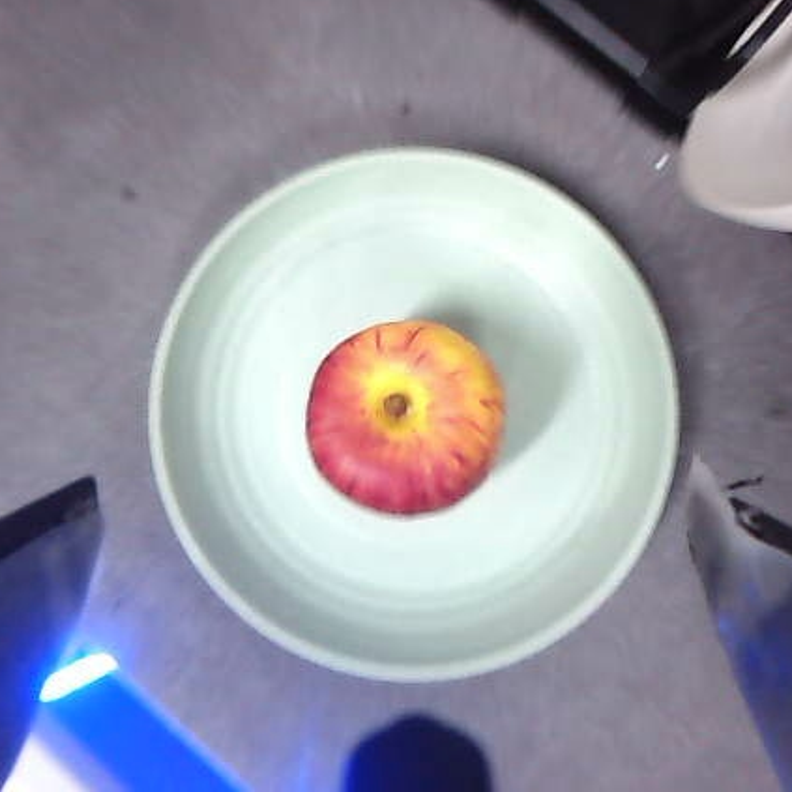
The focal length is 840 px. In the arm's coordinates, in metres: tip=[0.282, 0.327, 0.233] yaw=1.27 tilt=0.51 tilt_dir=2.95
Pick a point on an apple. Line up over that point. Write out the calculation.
Apple: at (403, 409)
Going straight down, the gripper lands at: (425, 479)
Offset right in the image ≈ -0.007 m
Offset up in the image ≈ 0.023 m
Image right, in the arm's axes = (cos(yaw), sin(yaw)) = (cos(1.27), sin(1.27)) = (0.296, 0.955)
Image up, in the arm's axes = (-sin(yaw), cos(yaw)) = (-0.955, 0.296)
Move = offset right × image right + offset up × image up = -0.007 × (0.296, 0.955) + 0.023 × (-0.955, 0.296) = (-0.024, 0.000) m
Goal = tip + move = (0.282, 0.327) + (-0.024, 0.000) = (0.258, 0.327) m
Distance to move = √((-0.024)² + 0.000²) = 0.024 m
Lined up before moving (within 0.02 m)? 0.024 ≥ 0.02, so no
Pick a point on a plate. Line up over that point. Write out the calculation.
Plate: at (461, 240)
Going straight down, the gripper lands at: (425, 479)
Offset right in the image ≈ 0.013 m
Offset up in the image ≈ 0.094 m
Image right, in the arm's axes = (cos(yaw), sin(yaw)) = (cos(1.27), sin(1.27)) = (0.296, 0.955)
Image up, in the arm's axes = (-sin(yaw), cos(yaw)) = (-0.955, 0.296)
Move = offset right × image right + offset up × image up = 0.013 × (0.296, 0.955) + 0.094 × (-0.955, 0.296) = (-0.086, 0.040) m
Goal = tip + move = (0.282, 0.327) + (-0.086, 0.040) = (0.196, 0.367) m
Distance to move = √((-0.086)² + 0.040²) = 0.095 m
Lined up before moving (within 0.02 m)? 0.095 ≥ 0.02, so no
